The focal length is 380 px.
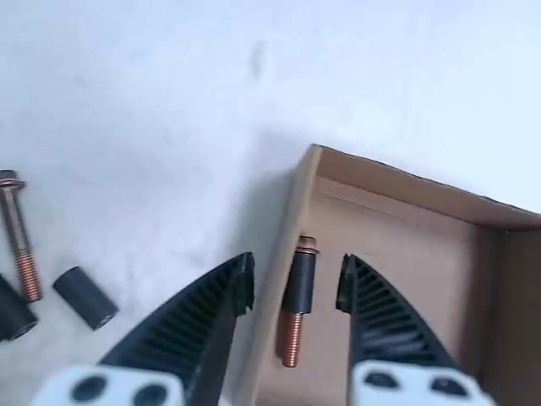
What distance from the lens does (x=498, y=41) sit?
27.5 cm

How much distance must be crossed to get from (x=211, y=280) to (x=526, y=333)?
0.20 meters

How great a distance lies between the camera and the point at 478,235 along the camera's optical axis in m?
0.26

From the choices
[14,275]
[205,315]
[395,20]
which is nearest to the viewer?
[205,315]

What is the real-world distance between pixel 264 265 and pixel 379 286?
5.08 inches

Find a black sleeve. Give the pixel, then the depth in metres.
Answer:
(296, 283), 0.219 metres

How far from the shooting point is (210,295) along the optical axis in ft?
0.35

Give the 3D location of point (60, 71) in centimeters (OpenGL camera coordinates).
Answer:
(-13.1, 8.0, -23.2)

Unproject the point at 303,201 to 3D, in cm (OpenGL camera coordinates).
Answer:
(1.3, 0.1, -18.6)

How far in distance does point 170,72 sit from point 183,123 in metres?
0.03

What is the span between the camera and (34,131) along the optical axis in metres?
0.23

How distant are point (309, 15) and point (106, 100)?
0.468 feet

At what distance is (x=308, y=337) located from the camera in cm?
23.2

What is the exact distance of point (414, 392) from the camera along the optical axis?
0.240 feet

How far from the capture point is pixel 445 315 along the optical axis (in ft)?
0.81

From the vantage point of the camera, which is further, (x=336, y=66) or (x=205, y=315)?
(x=336, y=66)

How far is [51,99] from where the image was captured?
0.23m

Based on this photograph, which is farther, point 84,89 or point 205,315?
point 84,89

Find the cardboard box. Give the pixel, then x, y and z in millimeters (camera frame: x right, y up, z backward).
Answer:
(397,190), at (73, 8, -232)
